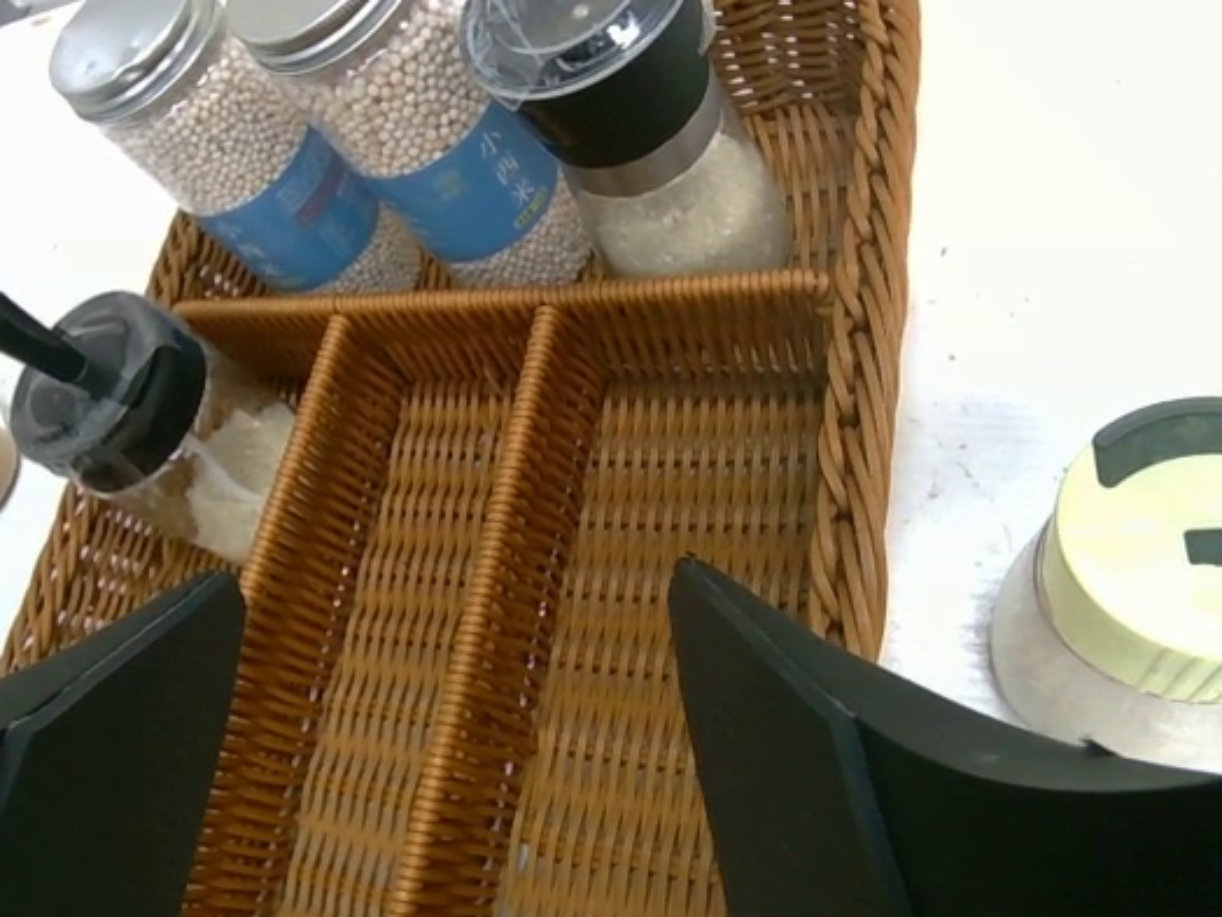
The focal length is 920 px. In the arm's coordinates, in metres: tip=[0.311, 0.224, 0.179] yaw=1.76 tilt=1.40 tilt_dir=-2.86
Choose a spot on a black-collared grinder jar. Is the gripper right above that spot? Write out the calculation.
Black-collared grinder jar: at (609, 61)
Spot straight below the gripper: (701, 756)
Offset right in the picture ≈ 0.031 m (measured parallel to the ground, though from here the point appears left of the landing spot)
Offset up in the picture ≈ 0.129 m
Picture right, in the arm's axes = (cos(yaw), sin(yaw)) = (cos(1.76), sin(1.76)) = (-0.188, 0.982)
Picture up, in the arm's axes = (-sin(yaw), cos(yaw)) = (-0.982, -0.188)
Move = offset right × picture right + offset up × picture up = 0.031 × (-0.188, 0.982) + 0.129 × (-0.982, -0.188) = (-0.133, 0.006) m
Target = tip + move = (0.311, 0.224) + (-0.133, 0.006) = (0.178, 0.230) m
Distance to move = √((-0.133)² + 0.006²) = 0.133 m
Lined up (within 0.02 m)? 0.133 ≥ 0.02, so no
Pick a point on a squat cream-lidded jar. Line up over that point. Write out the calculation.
Squat cream-lidded jar: at (1136, 575)
Spot straight below the gripper: (701, 756)
Offset right in the picture ≈ 0.101 m
Offset up in the picture ≈ 0.002 m
Picture right, in the arm's axes = (cos(yaw), sin(yaw)) = (cos(1.76), sin(1.76)) = (-0.188, 0.982)
Picture up, in the arm's axes = (-sin(yaw), cos(yaw)) = (-0.982, -0.188)
Move = offset right × picture right + offset up × picture up = 0.101 × (-0.188, 0.982) + 0.002 × (-0.982, -0.188) = (-0.021, 0.099) m
Target = tip + move = (0.311, 0.224) + (-0.021, 0.099) = (0.290, 0.323) m
Distance to move = √((-0.021)² + 0.099²) = 0.101 m
Already lined up (within 0.02 m)? 0.101 ≥ 0.02, so no
